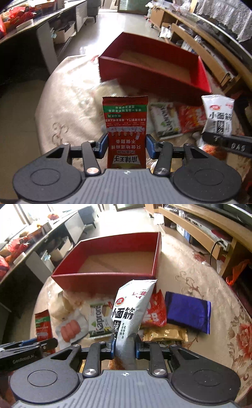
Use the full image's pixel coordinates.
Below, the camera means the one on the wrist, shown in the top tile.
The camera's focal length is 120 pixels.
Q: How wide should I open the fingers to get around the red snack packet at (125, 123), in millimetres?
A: Around 42 millimetres, I'd say.
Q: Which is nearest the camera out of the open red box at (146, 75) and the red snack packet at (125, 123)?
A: The red snack packet is closer.
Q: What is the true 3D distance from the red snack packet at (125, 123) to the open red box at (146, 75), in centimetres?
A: Best guess: 15.4 centimetres.
